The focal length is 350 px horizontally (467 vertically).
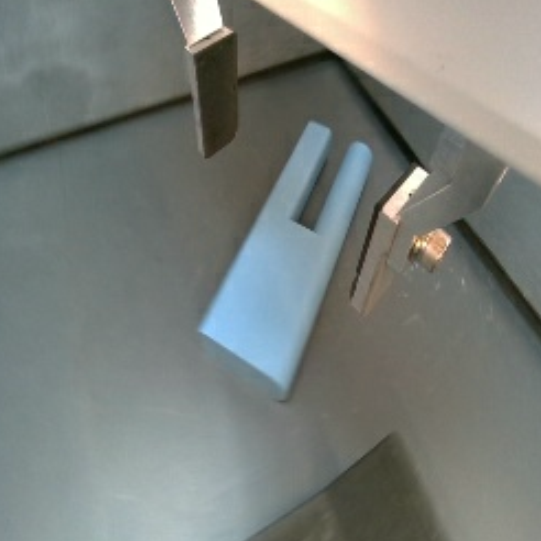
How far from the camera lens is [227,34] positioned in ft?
0.485

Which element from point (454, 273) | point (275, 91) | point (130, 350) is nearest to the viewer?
point (130, 350)

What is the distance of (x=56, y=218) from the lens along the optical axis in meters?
0.236

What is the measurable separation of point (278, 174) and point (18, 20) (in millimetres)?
206

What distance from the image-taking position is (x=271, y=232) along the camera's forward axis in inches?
8.31

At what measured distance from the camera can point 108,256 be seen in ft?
0.732

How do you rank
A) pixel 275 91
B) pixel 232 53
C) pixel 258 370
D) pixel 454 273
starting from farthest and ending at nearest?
pixel 275 91 > pixel 454 273 > pixel 258 370 > pixel 232 53

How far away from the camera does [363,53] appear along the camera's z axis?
0.074 meters

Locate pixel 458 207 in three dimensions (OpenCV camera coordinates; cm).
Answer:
(5.3, -1.3, 9.8)

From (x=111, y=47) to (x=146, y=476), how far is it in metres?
0.240

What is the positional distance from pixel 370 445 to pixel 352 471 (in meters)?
0.030

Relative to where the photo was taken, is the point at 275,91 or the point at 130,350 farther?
the point at 275,91

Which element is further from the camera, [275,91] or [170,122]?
[275,91]

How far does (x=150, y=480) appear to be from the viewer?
16.5 centimetres

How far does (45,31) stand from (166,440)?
0.242 metres

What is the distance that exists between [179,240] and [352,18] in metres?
0.178

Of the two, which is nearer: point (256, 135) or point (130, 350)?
point (130, 350)

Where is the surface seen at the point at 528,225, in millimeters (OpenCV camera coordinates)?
(157, -21, 211)

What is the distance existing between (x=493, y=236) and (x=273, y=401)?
0.161 metres

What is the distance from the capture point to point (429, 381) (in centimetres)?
19.2

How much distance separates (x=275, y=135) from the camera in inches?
11.08

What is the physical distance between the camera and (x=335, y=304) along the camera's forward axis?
212mm

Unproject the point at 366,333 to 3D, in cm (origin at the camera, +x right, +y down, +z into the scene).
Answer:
(5.6, 2.8, 20.5)
